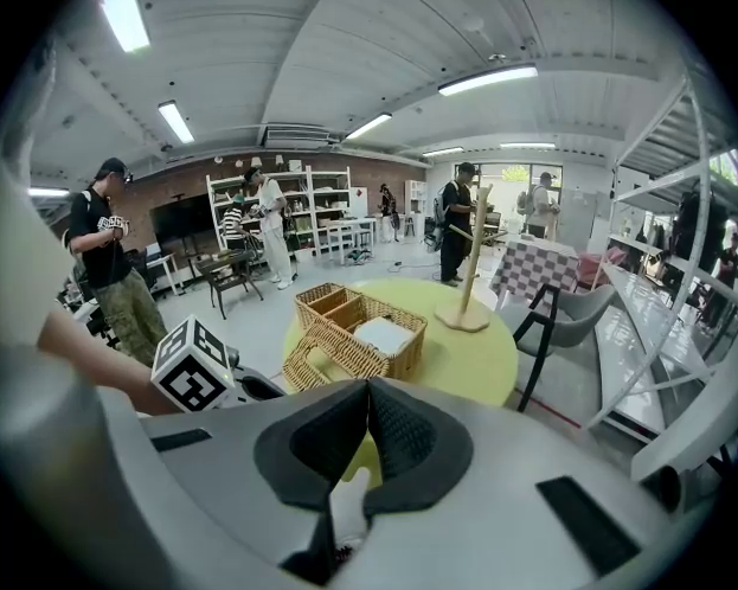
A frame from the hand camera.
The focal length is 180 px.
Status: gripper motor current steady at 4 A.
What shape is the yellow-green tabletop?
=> Round
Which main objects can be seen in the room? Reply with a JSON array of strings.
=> ["table", "wicker basket", "wooden stand", "chair", "shelves", "checkered cloth", "ceiling lights", "people"]
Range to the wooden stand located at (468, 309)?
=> Approximately 0.48 meters.
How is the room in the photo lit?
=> It is brightly lit by long ceiling lights, with some daylight coming in from outside.
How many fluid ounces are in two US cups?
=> There are 16 US fluid ounces in two US cups.
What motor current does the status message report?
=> The status message reports a gripper motor current of 4 A.
